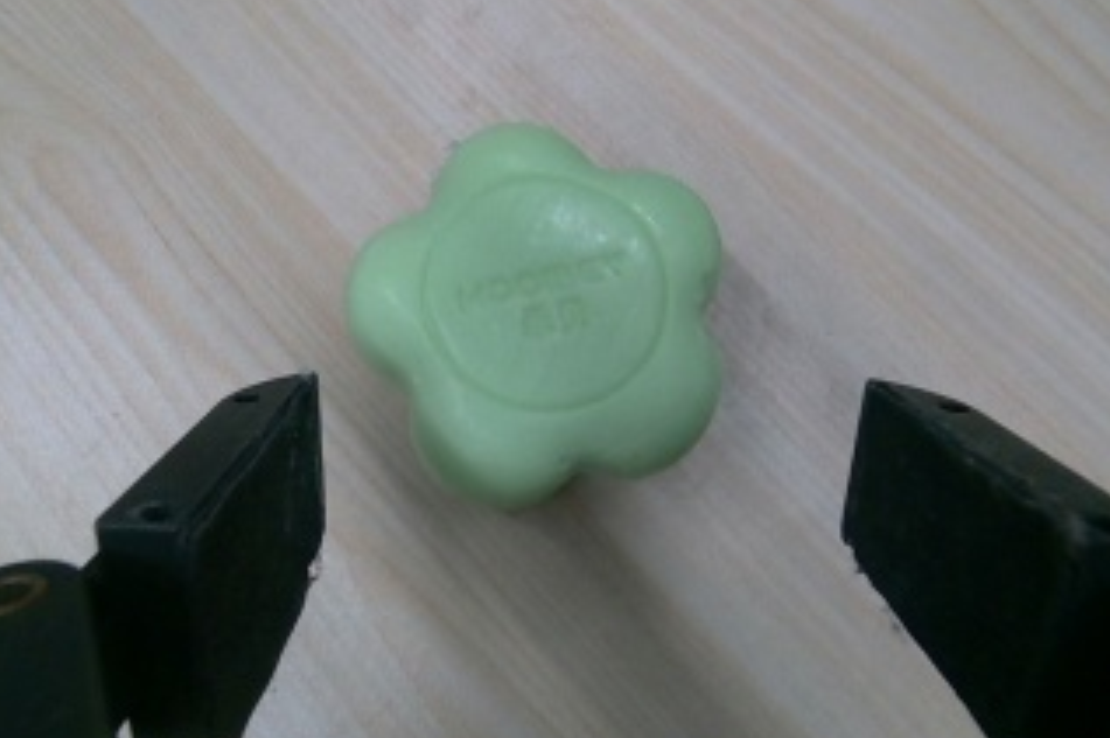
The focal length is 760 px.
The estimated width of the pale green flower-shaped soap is 6 centimeters.
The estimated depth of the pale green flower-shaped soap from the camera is 12 centimeters.
